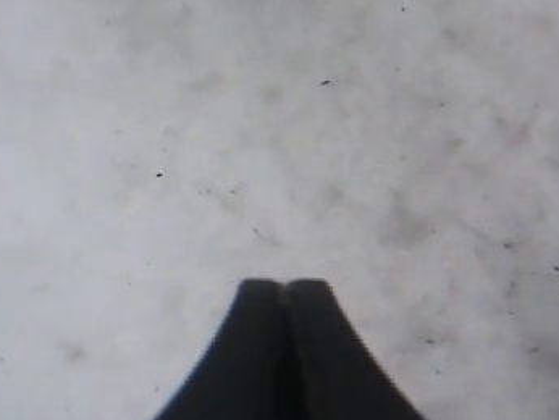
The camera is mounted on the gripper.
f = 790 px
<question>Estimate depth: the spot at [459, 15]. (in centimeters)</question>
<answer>24.1 centimeters.</answer>
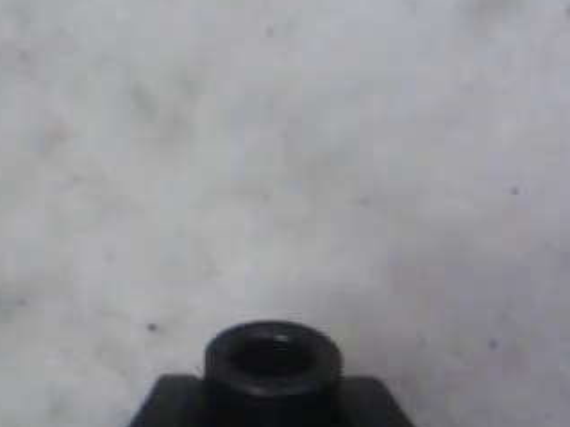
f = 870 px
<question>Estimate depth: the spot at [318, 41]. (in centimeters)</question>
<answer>17.1 centimeters.</answer>
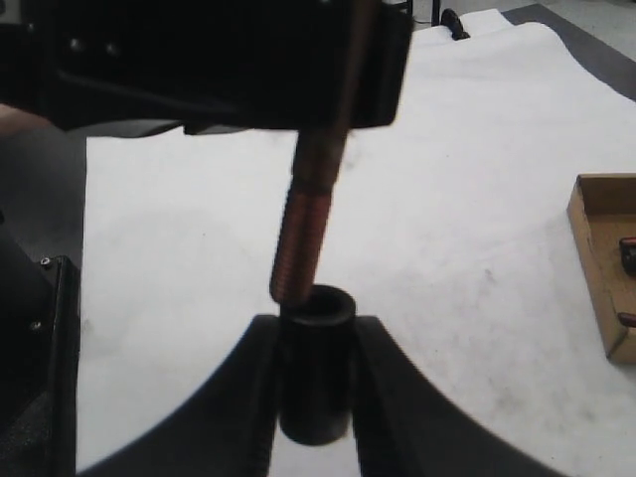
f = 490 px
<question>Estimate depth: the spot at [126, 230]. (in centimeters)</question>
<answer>48.4 centimeters.</answer>
